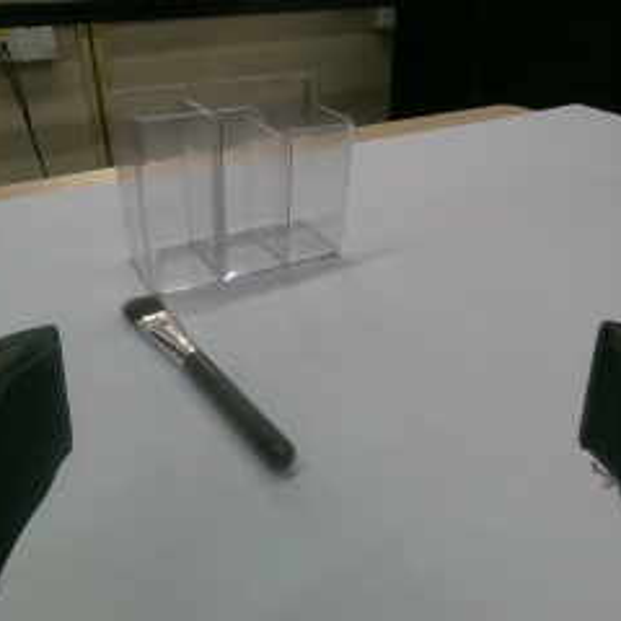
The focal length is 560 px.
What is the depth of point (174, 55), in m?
1.506
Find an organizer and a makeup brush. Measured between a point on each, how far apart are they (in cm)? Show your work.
Organizer: at (234, 148), depth ≈ 29.0 cm
Makeup brush: at (146, 309), depth ≈ 29.9 cm
Difference across the image ≈ 9.5 cm
Depth difference = 29.9 - 29.0 = 0.9 cm
Total distance = sqrt(difference across the image^2 + depth difference^2) = sqrt(9.5^2 + 0.9^2) = 9.5 cm
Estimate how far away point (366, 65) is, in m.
1.829
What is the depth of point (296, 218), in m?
0.332
